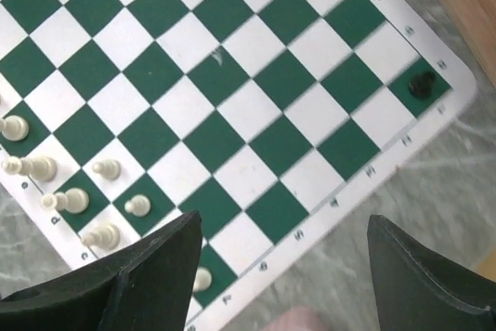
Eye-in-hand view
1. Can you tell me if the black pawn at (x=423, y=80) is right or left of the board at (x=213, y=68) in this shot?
right
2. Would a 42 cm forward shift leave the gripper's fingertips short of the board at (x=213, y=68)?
nope
